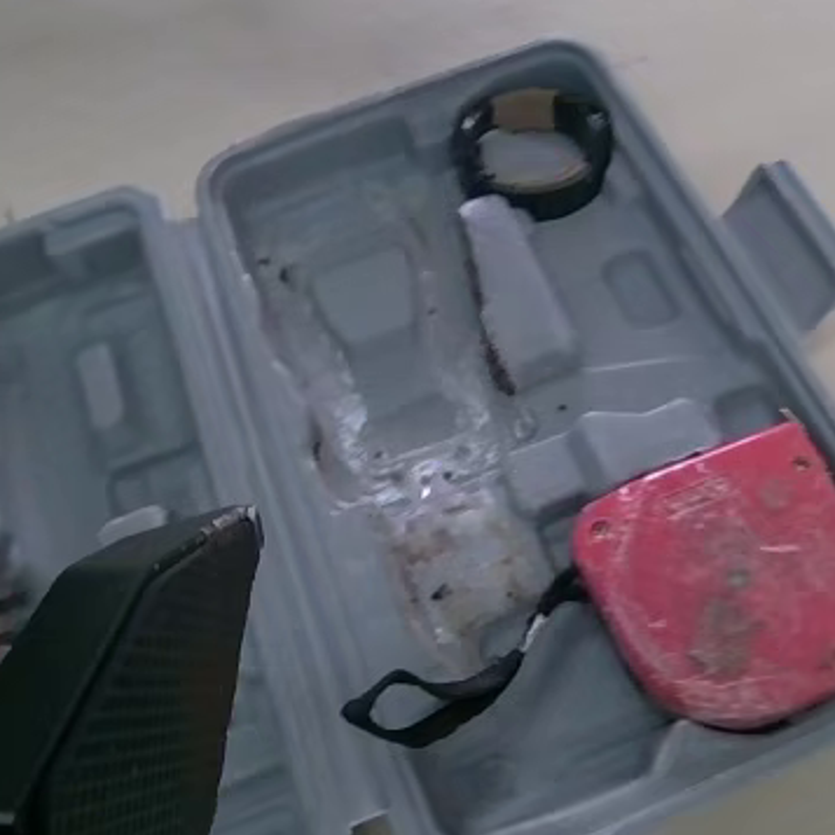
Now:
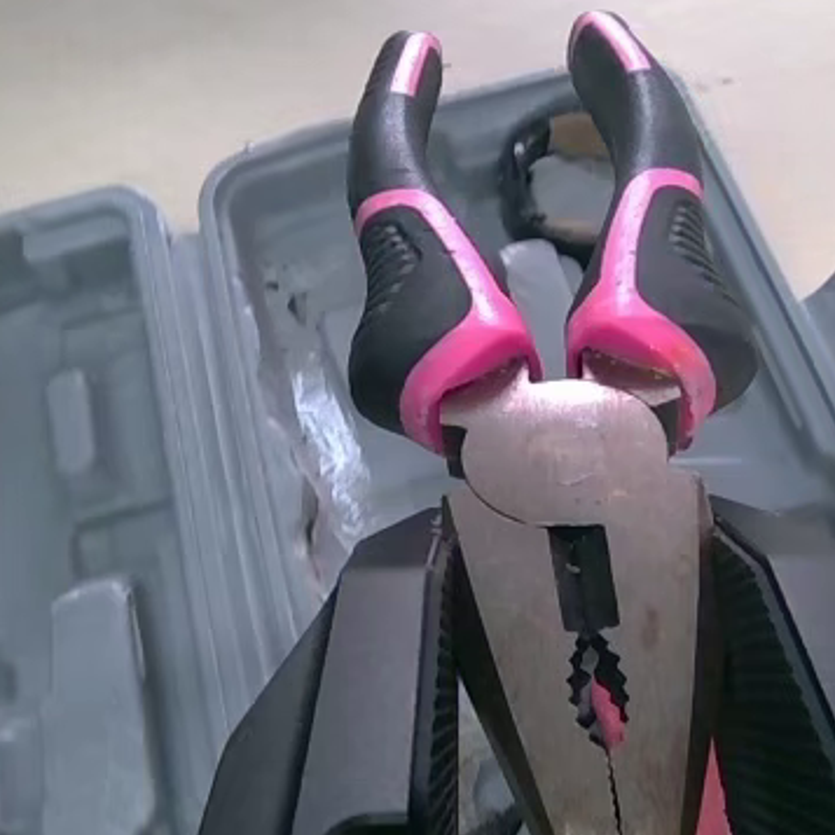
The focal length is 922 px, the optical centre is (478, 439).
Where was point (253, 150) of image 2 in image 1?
[238, 146]
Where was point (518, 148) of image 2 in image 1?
[466, 123]
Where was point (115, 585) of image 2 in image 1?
[153, 509]
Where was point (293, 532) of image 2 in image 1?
[303, 450]
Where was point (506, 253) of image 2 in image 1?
[464, 209]
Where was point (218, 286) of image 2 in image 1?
[218, 258]
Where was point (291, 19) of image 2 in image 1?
[257, 45]
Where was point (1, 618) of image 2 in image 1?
[53, 556]
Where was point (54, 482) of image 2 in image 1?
[89, 440]
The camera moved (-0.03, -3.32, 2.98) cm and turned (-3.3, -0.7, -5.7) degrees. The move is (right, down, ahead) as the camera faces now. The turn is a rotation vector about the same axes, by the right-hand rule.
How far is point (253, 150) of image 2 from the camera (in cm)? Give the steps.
In image 1: (238, 146)
Lens distortion: small
Without the rotation = (238, 146) rotated by (3.3, 0.7, 5.7) degrees = (279, 65)
Disparity in y = 65 - 150 = -85 px
Pixels from centre = 65 - 439 = -374 px
Depth = (focal length × move down - pixels from centre × move ahead) / disparity = (922 × (-3.32) - (-374) × 2.98) / (-85) = (-3061.04 - (-1114.52)) / (-85) = -1946.52 / (-85) = 22.9 cm
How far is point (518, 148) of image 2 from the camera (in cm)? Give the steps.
In image 1: (466, 123)
Lens distortion: small
Without the rotation = (466, 123) rotated by (3.3, 0.7, 5.7) degrees = (512, 63)
Disparity in y = 63 - 148 = -85 px
Pixels from centre = 63 - 439 = -376 px
Depth = (focal length × move down - pixels from centre × move ahead) / disparity = (922 × (-3.32) - (-376) × 2.98) / (-85) = (-3061.04 - (-1120.48)) / (-85) = -1940.56 / (-85) = 22.8 cm
